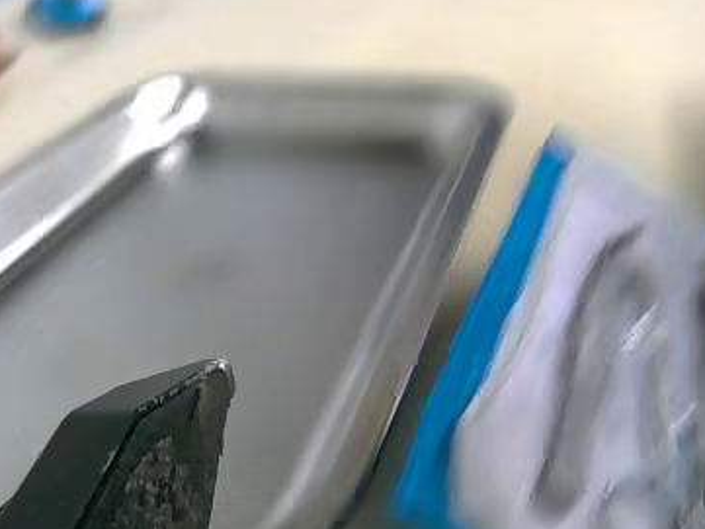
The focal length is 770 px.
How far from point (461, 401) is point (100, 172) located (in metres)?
0.28

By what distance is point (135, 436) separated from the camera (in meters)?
0.07

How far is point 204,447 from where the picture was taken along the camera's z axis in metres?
0.09

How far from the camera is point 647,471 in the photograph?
0.16 metres

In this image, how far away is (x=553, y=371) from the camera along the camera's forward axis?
0.560ft

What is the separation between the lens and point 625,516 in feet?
0.49

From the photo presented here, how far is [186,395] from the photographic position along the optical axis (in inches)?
3.44

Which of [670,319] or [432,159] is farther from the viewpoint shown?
[432,159]

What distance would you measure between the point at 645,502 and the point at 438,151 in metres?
0.24

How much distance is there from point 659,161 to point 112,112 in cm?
26.8

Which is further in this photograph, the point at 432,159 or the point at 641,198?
the point at 432,159

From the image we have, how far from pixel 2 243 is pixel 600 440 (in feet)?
0.89

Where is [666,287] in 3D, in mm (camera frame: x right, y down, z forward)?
(91, 7, 213)

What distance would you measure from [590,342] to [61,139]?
0.945 feet

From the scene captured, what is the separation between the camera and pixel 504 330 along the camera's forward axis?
17.4cm

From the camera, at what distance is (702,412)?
184mm

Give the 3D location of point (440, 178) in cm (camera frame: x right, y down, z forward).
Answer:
(4.1, -3.9, 35.5)

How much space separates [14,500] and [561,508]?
10.9 centimetres

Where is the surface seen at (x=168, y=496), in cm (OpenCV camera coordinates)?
(-1.9, 2.4, 7.9)

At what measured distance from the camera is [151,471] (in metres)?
0.07
